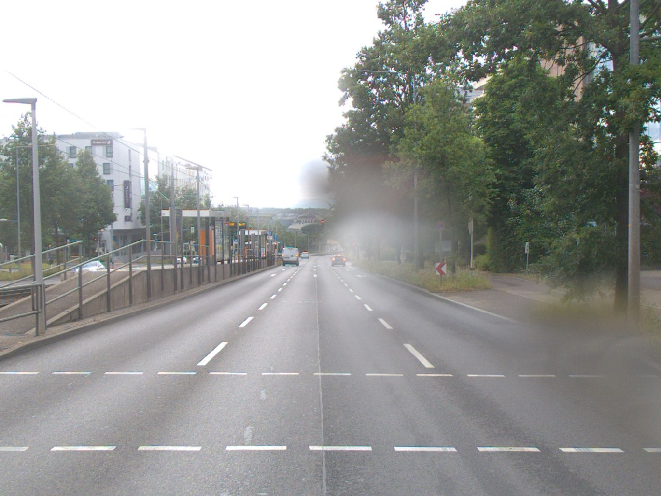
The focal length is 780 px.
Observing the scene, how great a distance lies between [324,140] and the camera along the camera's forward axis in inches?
1843

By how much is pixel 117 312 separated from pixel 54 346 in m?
6.01

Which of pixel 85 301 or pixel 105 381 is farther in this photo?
pixel 85 301

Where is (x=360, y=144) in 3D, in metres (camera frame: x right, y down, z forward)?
(1.91, -6.17, 48.67)

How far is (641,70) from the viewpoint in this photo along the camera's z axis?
1298cm

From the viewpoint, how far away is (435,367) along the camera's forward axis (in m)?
11.2

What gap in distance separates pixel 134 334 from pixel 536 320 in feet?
29.6

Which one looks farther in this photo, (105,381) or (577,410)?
(105,381)

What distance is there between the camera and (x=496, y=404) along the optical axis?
843 centimetres

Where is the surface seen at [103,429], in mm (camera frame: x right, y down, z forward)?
(-2069, 1571, 7080)

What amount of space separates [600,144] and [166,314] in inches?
450

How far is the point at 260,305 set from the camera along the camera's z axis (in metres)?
25.0

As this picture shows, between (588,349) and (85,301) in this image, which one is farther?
(85,301)

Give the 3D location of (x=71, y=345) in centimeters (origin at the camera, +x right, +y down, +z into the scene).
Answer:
(-454, 162, 1365)

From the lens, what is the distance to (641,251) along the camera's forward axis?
15775 mm

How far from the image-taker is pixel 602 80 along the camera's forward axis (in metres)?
16.1

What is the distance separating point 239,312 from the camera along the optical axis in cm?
2179

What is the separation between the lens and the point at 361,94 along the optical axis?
43.4 metres

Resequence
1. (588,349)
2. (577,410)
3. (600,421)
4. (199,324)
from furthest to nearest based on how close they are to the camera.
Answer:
(199,324)
(588,349)
(577,410)
(600,421)

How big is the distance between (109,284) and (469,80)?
1089 cm

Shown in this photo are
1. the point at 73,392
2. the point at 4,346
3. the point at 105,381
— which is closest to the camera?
the point at 73,392

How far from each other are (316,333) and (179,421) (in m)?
8.59

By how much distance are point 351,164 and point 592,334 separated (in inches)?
1283
